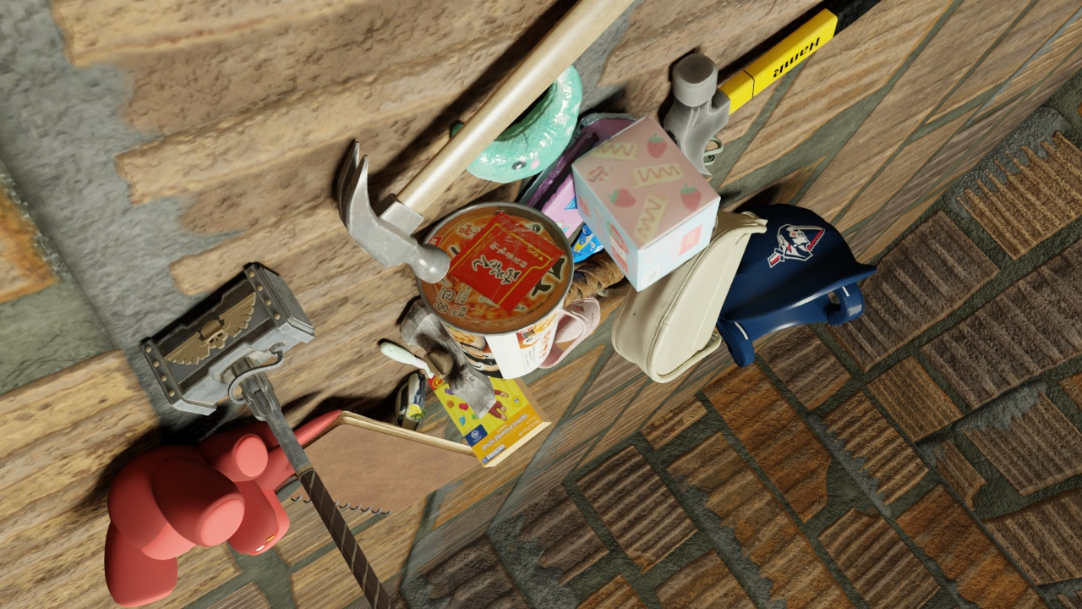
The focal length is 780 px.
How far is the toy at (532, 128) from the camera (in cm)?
56.3
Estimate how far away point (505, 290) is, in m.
0.593
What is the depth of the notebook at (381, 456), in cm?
88.7
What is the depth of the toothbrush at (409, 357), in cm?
82.2
